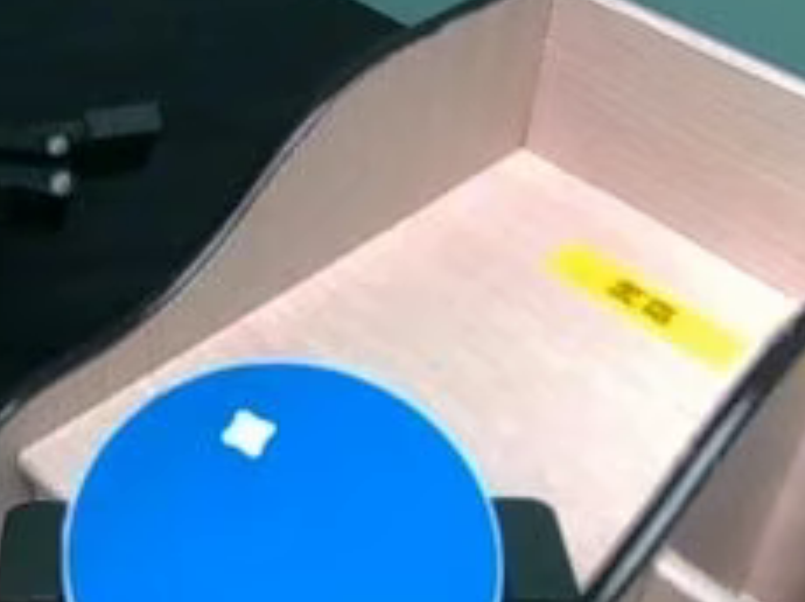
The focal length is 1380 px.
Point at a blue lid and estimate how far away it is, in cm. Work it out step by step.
Pixel: (281, 572)
Endpoints: (64, 561), (498, 561)
Span in the image = 498 − 64 = 434 px
Physical span ≈ 4.6 cm
Depth = focal length × physical span / span in the image = 1380 × 4.6 / 434 = 14.6 cm
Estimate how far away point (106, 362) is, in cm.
29.2
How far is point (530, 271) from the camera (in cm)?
33.8
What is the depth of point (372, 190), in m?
0.34
